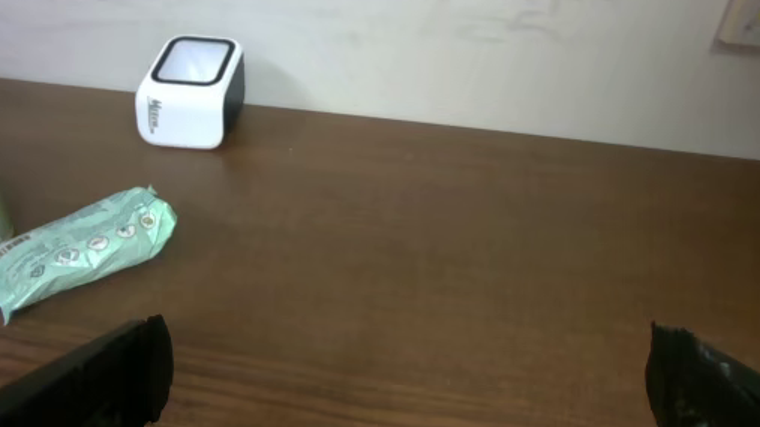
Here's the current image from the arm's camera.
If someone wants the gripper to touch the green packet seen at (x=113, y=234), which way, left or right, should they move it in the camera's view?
Left
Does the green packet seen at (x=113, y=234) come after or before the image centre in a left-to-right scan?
Before
